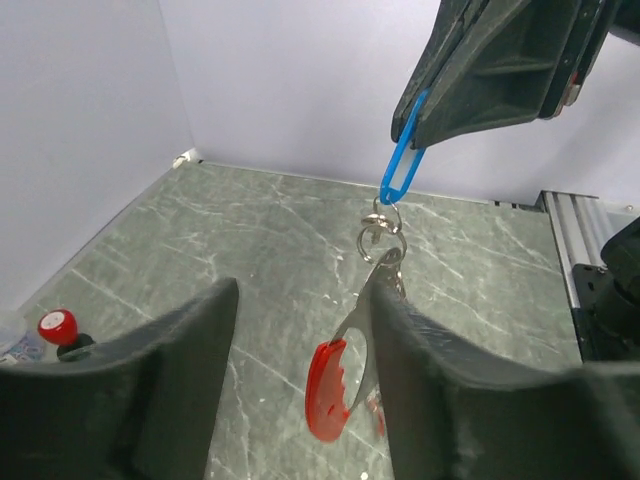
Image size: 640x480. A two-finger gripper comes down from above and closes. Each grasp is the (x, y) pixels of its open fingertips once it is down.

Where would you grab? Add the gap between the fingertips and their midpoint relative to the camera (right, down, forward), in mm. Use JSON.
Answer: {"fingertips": [[303, 452], [345, 337]], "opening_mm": 68, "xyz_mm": [4, 77, 206]}

